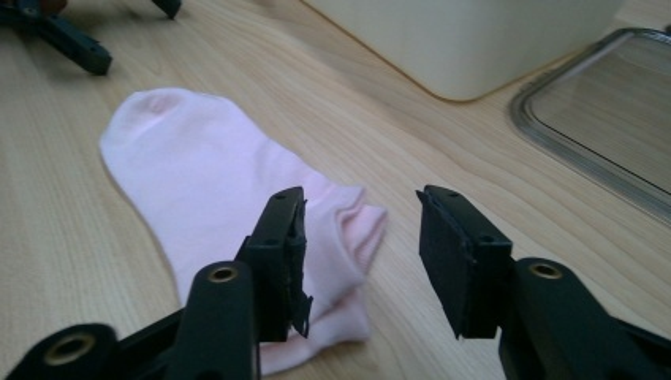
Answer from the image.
Operator: how far the sock at pixel 206,173 from the surface at 291,309
Measure in m. A rough figure will do.
Robot: The actual distance between the sock at pixel 206,173 and the surface at 291,309 is close to 0.13 meters.
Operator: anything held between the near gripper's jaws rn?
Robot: No, the jaws are open with nothing gripped between them.
Operator: Tell me how far into the scene the sock at pixel 206,173 sits, measured from the camera. Measure in m. A rough figure will do.
Robot: The camera depth at the sock at pixel 206,173 is 0.19 meters.
Operator: distance from camera to the surface at 546,225 in m? A rough figure will do.
Robot: In camera coordinates, the surface at 546,225 has a depth of 0.17 meters.
Operator: Verify: the surface at 291,309 has smaller depth from the camera than the surface at 344,114.
Robot: Yes
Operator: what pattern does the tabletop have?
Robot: light wood grain
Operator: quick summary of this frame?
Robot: A pale pink sock lies on a light wood-look table in front of open black gripper jaws, with a cream bin and a clear rimmed lid or tray behind.
